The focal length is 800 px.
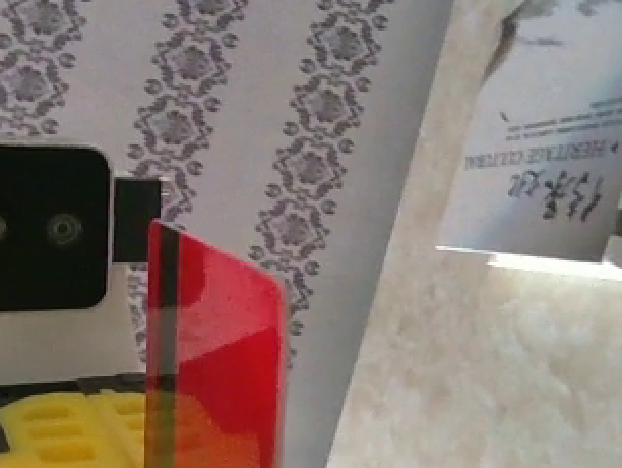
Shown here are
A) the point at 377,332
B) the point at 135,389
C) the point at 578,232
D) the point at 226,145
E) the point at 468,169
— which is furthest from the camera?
the point at 226,145

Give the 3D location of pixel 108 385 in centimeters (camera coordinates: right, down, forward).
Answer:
(-4.8, 3.6, 18.4)

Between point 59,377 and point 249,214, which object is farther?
point 249,214

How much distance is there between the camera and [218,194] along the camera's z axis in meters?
0.739

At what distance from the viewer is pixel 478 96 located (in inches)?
20.74

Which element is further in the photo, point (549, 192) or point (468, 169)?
point (468, 169)

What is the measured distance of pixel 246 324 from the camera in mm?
82

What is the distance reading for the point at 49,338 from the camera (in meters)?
0.194

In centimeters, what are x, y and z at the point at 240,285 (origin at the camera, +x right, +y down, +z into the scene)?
(-0.8, 0.6, 8.4)

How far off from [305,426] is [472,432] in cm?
29.2

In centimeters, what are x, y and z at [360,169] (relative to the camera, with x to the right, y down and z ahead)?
(4.5, -5.9, 77.7)

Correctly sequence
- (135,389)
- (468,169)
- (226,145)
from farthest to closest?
(226,145)
(468,169)
(135,389)

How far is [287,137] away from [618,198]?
42.5 centimetres

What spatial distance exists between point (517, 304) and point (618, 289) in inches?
3.47

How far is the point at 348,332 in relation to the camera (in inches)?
30.50

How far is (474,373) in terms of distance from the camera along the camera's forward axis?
51.6cm

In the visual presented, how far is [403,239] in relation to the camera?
68.8 centimetres

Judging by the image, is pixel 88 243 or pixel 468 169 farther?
pixel 468 169

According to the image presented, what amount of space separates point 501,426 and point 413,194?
264 mm

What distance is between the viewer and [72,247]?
0.195 meters

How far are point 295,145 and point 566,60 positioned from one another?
34.8 cm

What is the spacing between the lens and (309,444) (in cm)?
76.5

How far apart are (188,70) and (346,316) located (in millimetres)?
273
